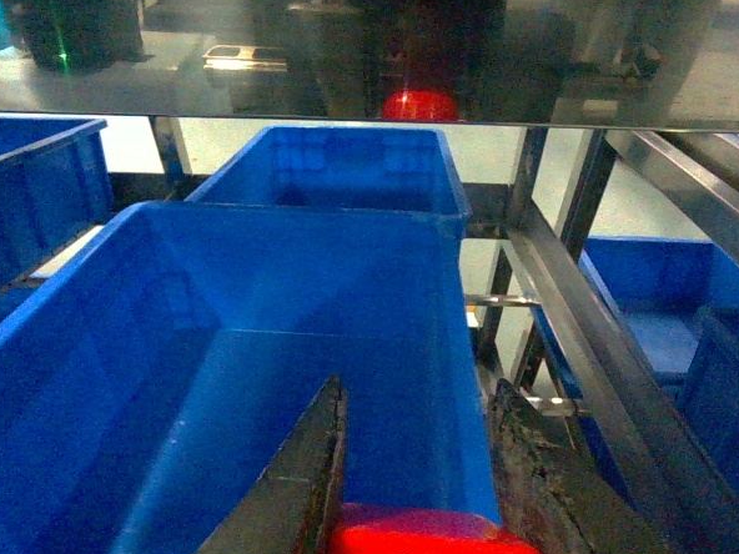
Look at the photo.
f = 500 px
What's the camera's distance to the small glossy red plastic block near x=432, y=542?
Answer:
65 mm
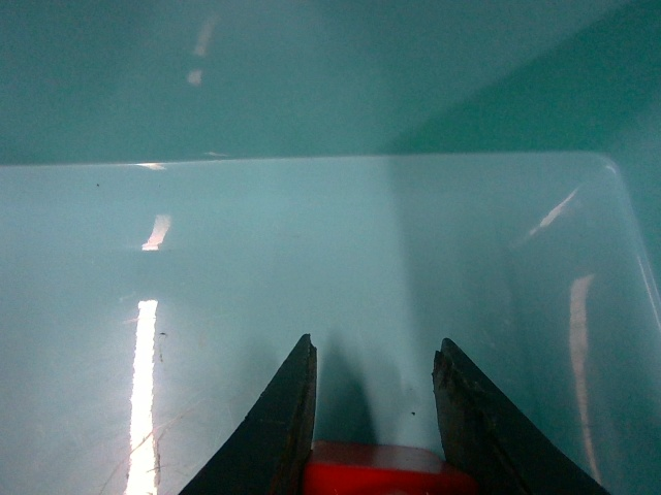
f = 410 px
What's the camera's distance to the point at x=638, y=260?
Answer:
128 mm
